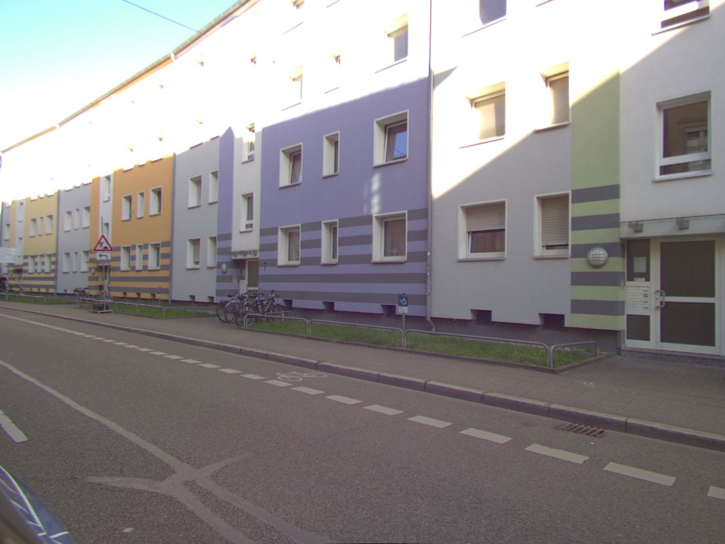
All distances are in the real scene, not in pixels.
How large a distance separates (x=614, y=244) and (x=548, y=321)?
2125mm

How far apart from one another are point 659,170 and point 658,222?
3.13ft

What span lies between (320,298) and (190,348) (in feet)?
15.4

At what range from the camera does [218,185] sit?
19.3 meters

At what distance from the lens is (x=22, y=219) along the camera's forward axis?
37419 mm

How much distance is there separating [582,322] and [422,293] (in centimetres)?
400

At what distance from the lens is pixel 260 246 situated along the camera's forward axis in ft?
55.7

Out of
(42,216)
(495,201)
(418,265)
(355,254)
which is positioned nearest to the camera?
(495,201)

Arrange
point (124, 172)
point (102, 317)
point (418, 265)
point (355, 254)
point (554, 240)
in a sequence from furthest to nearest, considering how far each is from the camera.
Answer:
point (124, 172)
point (102, 317)
point (355, 254)
point (418, 265)
point (554, 240)

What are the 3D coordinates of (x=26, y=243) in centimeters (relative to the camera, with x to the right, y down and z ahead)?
(-2653, -217, 3685)

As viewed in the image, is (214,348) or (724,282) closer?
(724,282)

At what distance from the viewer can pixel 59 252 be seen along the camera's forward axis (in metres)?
32.9

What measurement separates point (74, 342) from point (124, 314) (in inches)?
330

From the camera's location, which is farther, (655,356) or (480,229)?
(480,229)

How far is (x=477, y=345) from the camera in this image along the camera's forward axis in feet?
30.4

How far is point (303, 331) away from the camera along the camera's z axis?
12168 mm

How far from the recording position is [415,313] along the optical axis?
11.9 meters

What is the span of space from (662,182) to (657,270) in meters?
1.62

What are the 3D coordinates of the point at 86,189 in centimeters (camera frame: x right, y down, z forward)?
(-1770, -517, 2981)

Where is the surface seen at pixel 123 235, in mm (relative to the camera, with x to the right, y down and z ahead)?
(-13398, -1982, 25931)

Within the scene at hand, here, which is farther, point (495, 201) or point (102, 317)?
point (102, 317)

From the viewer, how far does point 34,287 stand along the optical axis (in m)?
35.4

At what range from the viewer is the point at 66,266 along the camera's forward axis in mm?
32333
